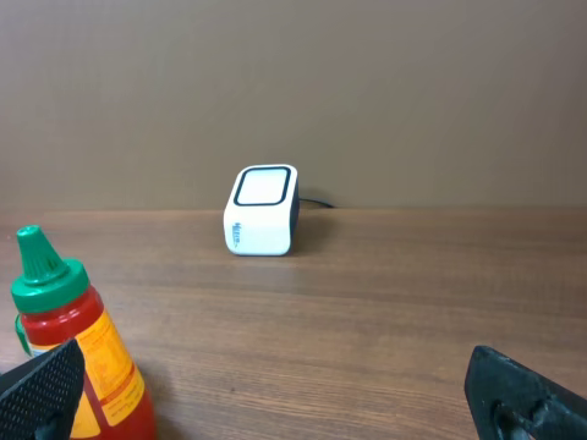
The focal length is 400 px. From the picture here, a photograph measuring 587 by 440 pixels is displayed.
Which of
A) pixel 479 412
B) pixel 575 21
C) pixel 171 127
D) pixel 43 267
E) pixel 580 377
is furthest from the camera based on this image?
pixel 171 127

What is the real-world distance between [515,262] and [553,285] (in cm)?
4.9

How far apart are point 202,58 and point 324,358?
0.460 meters

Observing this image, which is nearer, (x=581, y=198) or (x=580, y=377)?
(x=580, y=377)

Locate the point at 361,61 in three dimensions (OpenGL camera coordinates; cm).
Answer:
(9.1, 21.5, -54.0)

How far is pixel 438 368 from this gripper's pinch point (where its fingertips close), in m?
0.275

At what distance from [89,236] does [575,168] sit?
0.729 m

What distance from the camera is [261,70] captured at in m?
0.572

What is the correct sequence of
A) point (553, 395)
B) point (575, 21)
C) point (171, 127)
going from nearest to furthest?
point (553, 395) < point (575, 21) < point (171, 127)

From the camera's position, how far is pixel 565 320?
36.4cm

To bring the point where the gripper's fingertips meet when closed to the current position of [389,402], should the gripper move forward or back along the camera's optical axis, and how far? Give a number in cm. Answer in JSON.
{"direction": "forward", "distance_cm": 20.6}

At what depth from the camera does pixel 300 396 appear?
31.3 cm

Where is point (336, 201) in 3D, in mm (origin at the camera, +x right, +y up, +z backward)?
(69, 30, -642)

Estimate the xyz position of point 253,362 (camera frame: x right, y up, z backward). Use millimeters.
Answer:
(-36, -126, -351)

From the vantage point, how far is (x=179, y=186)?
2.269 ft

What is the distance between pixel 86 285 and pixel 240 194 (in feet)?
1.065

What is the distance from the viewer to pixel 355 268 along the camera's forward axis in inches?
18.67

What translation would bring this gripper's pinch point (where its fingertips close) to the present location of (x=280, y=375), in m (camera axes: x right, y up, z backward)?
(-0.007, -0.097, -0.239)

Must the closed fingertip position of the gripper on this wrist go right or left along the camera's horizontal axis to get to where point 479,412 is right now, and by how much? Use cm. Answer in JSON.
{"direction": "right", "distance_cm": 4.7}

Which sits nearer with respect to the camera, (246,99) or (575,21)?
(575,21)

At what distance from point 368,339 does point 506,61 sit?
1.286 ft

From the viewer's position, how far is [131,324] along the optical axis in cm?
41.7

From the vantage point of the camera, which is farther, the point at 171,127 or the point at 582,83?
the point at 171,127

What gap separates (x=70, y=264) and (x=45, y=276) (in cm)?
1.6

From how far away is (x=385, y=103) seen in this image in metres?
0.558

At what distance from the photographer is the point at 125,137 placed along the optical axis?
0.668 m

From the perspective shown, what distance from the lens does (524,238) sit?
49.9 cm
